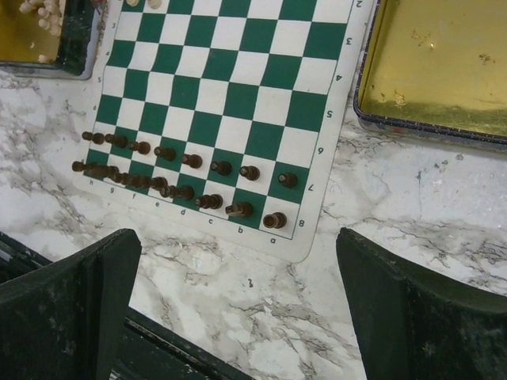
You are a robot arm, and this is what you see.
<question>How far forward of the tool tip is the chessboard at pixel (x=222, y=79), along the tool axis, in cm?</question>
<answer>26.4</answer>
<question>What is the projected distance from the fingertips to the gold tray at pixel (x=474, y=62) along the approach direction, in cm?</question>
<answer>19.1</answer>
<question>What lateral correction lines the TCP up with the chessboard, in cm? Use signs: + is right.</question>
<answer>-2.3</answer>
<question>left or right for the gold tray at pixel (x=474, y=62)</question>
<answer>right</answer>
